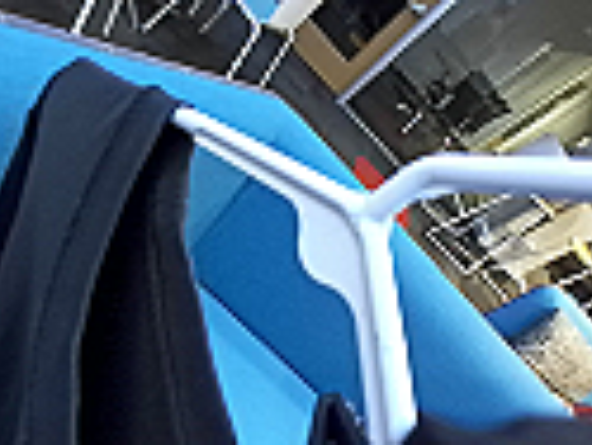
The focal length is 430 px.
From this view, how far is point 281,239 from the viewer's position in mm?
761

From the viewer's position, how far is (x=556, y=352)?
1.550 meters

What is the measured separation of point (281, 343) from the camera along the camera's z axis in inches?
32.30

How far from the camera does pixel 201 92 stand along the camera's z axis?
570mm

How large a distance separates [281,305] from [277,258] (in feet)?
0.312

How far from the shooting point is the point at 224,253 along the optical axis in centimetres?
79.7

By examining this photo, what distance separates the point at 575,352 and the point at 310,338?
1261mm

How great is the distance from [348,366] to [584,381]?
1.224 meters

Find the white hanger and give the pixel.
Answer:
(362, 239)

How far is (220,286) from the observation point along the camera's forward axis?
817 millimetres

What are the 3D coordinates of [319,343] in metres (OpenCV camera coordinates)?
(0.044, 0.230, 0.804)

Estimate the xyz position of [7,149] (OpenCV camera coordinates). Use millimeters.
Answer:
(-285, -73, 407)

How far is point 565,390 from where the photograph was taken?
153.4 centimetres

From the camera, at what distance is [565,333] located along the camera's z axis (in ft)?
5.164

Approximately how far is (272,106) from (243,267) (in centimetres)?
29.7
